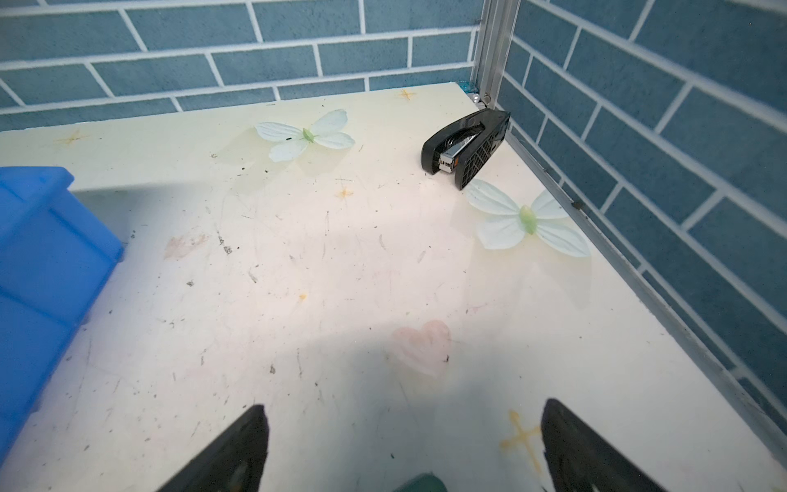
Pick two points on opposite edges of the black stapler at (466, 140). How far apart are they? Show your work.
Actual size: about 5.0 cm
Edge pixels: (448, 125), (488, 159)
Size in pixels = sqrt((488 - 448)^2 + (159 - 125)^2) = 52 px
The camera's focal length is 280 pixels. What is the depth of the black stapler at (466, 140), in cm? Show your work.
Depth = focal length * actual size / size in pixels = 280 * 5.0 / 52 = 26.9 cm
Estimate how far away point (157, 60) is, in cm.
32.0
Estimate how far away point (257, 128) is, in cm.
31.5
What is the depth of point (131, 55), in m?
0.313
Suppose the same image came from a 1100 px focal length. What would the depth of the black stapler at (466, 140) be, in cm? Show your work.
Depth = focal length * actual size / size in pixels = 1100 * 5.0 / 52 = 105.8 cm
